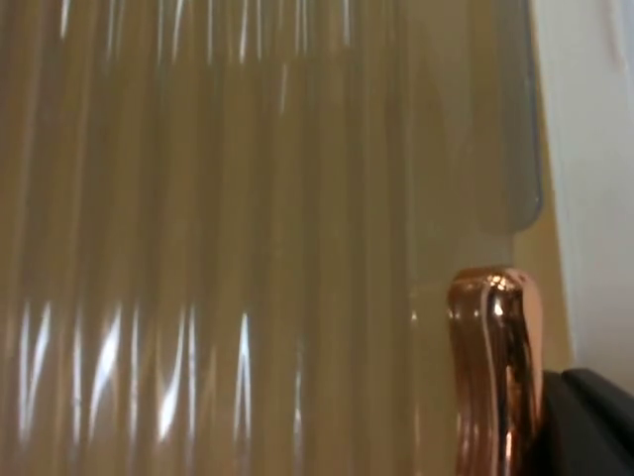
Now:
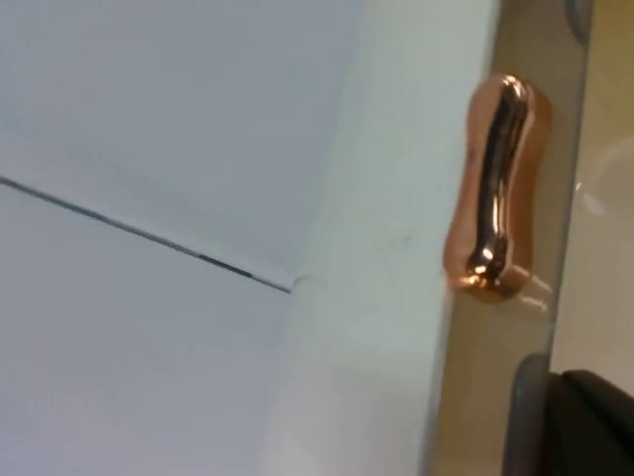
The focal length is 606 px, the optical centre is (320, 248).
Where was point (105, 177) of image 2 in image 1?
out of view
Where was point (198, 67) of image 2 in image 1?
out of view
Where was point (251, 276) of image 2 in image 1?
out of view
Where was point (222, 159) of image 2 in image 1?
out of view
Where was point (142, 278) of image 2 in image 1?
out of view
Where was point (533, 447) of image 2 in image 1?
on the gripper
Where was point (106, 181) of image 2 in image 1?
out of view
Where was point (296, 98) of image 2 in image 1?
out of view
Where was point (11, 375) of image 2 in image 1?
out of view
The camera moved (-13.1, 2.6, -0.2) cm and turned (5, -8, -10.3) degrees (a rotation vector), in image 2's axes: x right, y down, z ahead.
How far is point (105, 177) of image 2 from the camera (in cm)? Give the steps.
Same point in image 1: out of view, so can't triangulate
Depth ≈ 32.3 cm
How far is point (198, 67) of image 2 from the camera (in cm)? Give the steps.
Same point in image 1: out of view, so can't triangulate
Depth ≈ 34.0 cm
